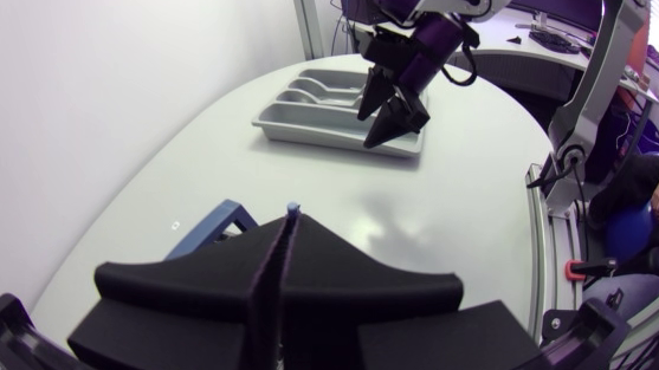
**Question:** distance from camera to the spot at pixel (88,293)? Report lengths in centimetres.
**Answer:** 33.9

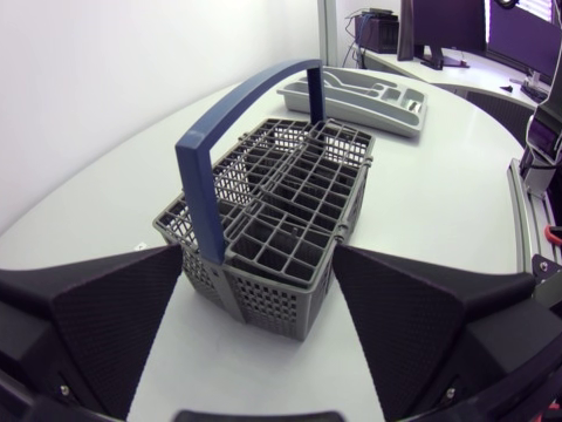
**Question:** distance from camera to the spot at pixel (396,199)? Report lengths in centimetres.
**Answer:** 38.7

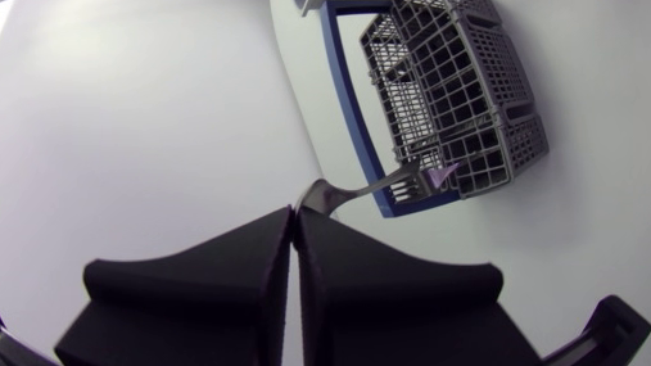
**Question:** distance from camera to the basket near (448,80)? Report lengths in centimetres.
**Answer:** 24.6

